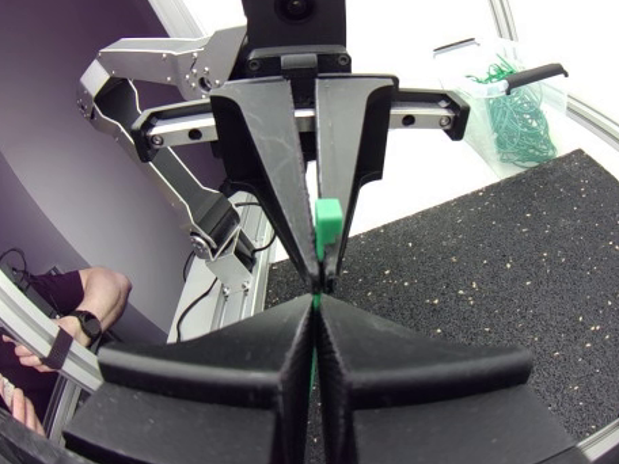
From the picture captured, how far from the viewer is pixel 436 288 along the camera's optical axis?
34.6 cm

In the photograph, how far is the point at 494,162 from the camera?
0.421 metres

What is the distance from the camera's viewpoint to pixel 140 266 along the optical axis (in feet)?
4.711

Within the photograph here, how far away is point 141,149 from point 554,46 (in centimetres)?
77.0

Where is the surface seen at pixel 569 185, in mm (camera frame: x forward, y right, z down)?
(332, 383, -65)

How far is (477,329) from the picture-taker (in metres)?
0.283

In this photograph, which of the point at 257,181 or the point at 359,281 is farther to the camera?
the point at 359,281

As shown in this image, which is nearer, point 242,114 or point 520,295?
point 242,114

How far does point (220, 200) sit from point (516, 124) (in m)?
0.451

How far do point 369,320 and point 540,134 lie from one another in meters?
0.478

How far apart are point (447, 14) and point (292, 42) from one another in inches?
27.70

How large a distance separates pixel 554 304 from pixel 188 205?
0.469 metres

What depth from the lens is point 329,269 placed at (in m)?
0.074

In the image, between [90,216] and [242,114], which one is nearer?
[242,114]

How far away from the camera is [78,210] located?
114.7cm

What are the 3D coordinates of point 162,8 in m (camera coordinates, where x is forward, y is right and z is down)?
(0.514, -0.347, -0.510)

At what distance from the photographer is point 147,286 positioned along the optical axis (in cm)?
143.1

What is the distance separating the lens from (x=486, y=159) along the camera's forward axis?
46.4 centimetres

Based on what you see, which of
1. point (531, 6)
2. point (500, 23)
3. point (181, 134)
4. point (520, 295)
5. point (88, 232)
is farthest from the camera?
point (88, 232)

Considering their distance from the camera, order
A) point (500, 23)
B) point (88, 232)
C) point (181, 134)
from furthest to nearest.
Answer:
point (88, 232) > point (500, 23) > point (181, 134)

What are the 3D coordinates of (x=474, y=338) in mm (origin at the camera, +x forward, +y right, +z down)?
(277, 171, 114)

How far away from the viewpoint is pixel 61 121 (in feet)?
3.638

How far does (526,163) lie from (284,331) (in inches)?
19.69
